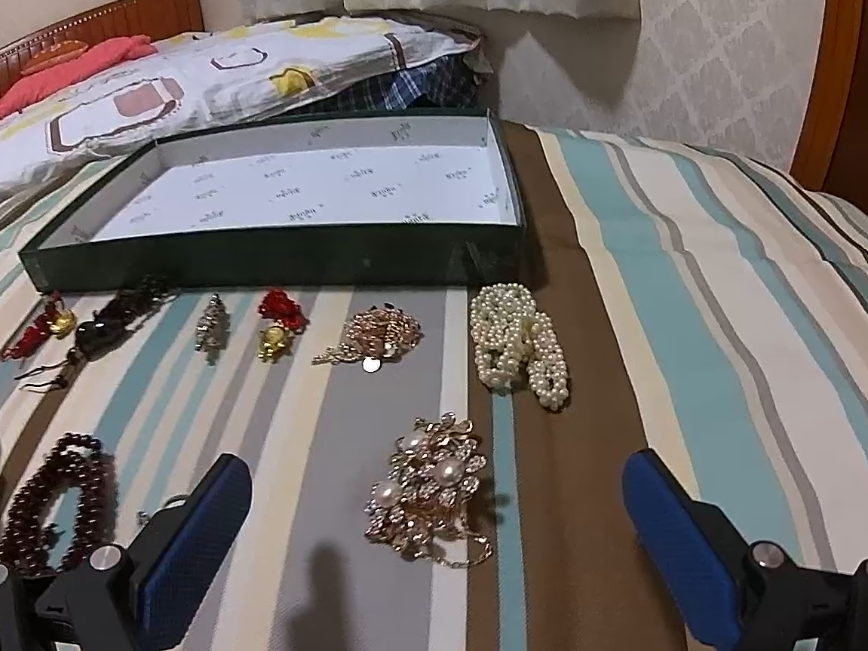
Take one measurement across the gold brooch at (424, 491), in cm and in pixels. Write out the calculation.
Actual span: about 3.5 cm
Opposite edges: (370, 496), (479, 487)
Apparent span = sqrt((479 - 370)^2 + (496 - 487)^2) = 109 px
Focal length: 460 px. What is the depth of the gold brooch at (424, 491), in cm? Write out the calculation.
Depth = focal length * actual span / apparent span = 460 * 3.5 / 109 = 14.8 cm
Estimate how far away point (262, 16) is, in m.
1.304
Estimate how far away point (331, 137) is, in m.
0.381
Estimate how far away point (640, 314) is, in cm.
21.2
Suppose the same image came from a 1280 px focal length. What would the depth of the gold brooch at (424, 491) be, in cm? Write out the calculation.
Depth = focal length * actual span / apparent span = 1280 * 3.5 / 109 = 41.1 cm
